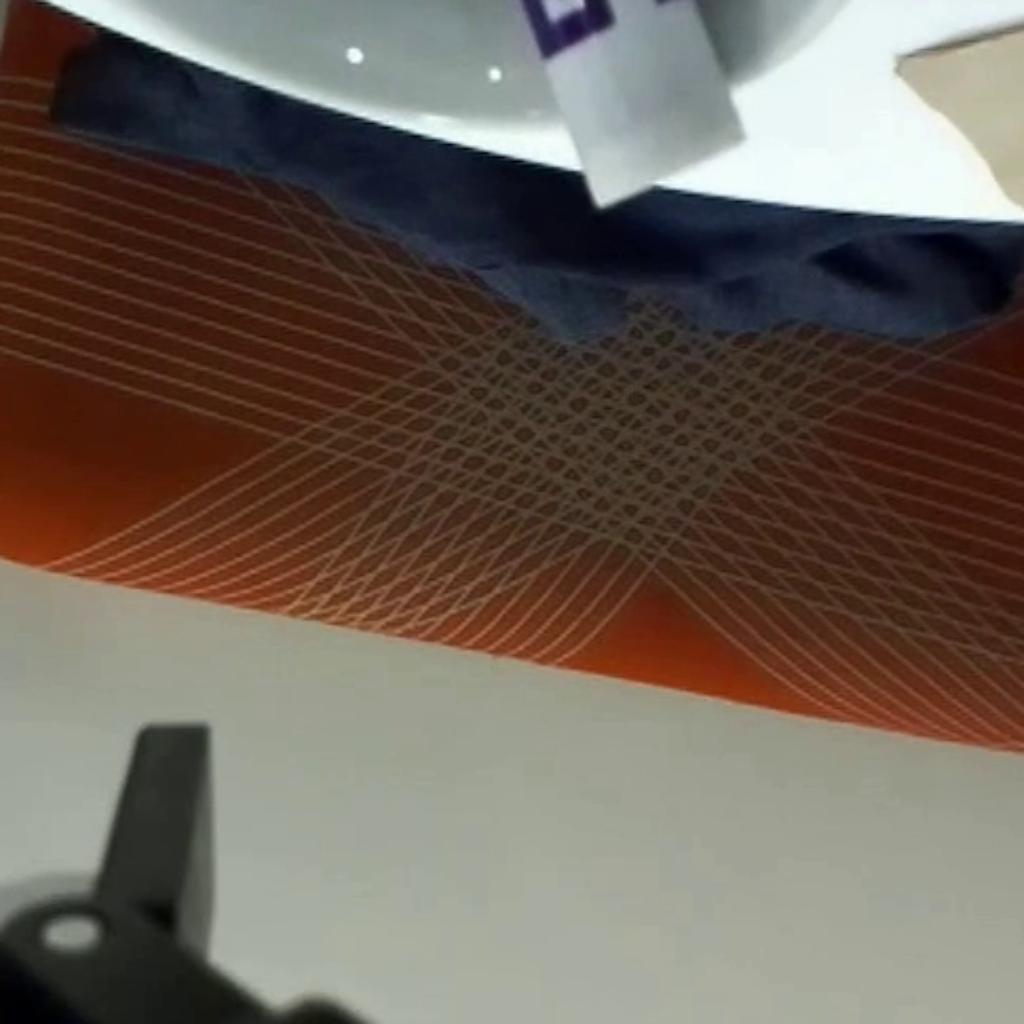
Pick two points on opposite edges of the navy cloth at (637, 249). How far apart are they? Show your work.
True span ≈ 57.5 cm
Endpoints: (68, 132), (982, 320)
Span in pixels = sqrt((982 - 68)^2 + (320 - 132)^2) = 933 px
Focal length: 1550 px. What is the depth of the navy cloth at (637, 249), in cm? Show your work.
Distance = focal length * true span / span in pixels = 1550 * 57.5 / 933 = 95.5 cm
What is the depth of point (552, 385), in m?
1.010
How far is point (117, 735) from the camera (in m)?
1.142
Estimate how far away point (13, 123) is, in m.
1.014
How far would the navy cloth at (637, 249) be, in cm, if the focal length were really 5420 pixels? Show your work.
Distance = focal length * true span / span in pixels = 5420 * 57.5 / 933 = 334.0 cm
